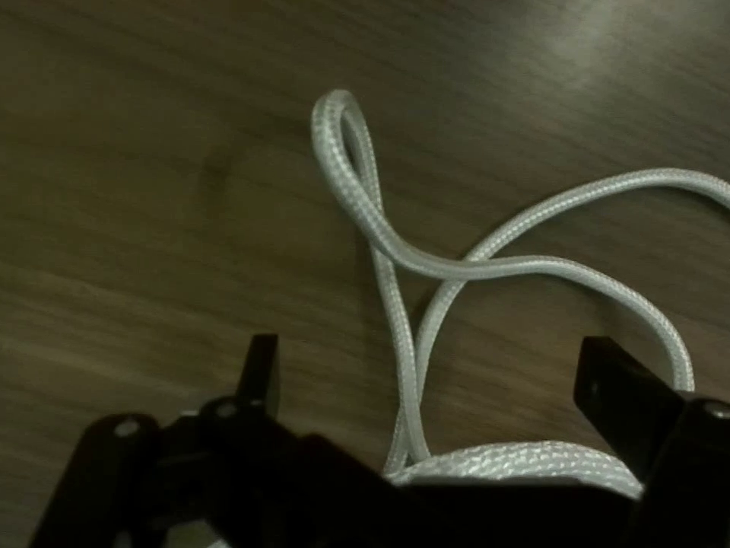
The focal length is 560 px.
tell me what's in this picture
a pale braided cord lies in loops on a brown wood-grain surface, with dark gripper parts at the bottom of the view.
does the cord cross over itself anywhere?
yes, it does
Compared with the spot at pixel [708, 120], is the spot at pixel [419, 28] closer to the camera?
Yep
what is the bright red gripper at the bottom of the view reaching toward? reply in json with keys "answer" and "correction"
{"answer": "a light-colored braided cord", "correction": "the gripper is black, not bright red"}
